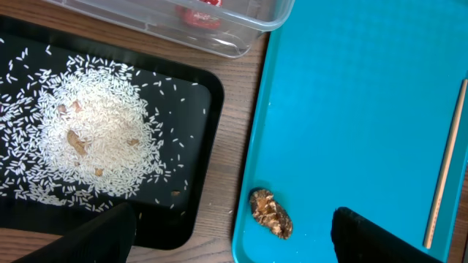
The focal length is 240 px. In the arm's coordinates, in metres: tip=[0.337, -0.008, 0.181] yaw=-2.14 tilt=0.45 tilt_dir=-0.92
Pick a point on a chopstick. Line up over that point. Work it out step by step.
Chopstick: pixel (455, 121)
Where the gripper would land: (208, 156)
Error right in the picture ≈ 0.342 m
Error up in the picture ≈ 0.044 m
Picture right, in the arm's axes = (cos(yaw), sin(yaw)) = (cos(-2.14), sin(-2.14)) = (-0.539, -0.842)
Picture up, in the arm's axes = (-sin(yaw), cos(yaw)) = (0.842, -0.539)
Move = error right × picture right + error up × picture up = 0.342 × (-0.539, -0.842) + 0.044 × (0.842, -0.539) = (-0.147, -0.312) m
New position = tip + move = (0.337, -0.008) + (-0.147, -0.312) = (0.190, -0.320) m
Distance to move = √((-0.147)² + (-0.312)²) = 0.345 m
Lined up to begin with (within 0.02 m)? 0.345 ≥ 0.02, so no
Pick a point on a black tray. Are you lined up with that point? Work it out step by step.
Black tray: pixel (164, 226)
Where the gripper would land: (208, 156)
Error right in the picture ≈ -0.048 m
Error up in the picture ≈ -0.082 m
Picture right, in the arm's axes = (cos(yaw), sin(yaw)) = (cos(-2.14), sin(-2.14)) = (-0.539, -0.842)
Picture up, in the arm's axes = (-sin(yaw), cos(yaw)) = (0.842, -0.539)
Move = error right × picture right + error up × picture up = -0.048 × (-0.539, -0.842) + (-0.082) × (0.842, -0.539) = (-0.043, 0.085) m
New position = tip + move = (0.337, -0.008) + (-0.043, 0.085) = (0.294, 0.077) m
Distance to move = √((-0.043)² + 0.085²) = 0.095 m
Lined up (within 0.02 m)? 0.095 ≥ 0.02, so no
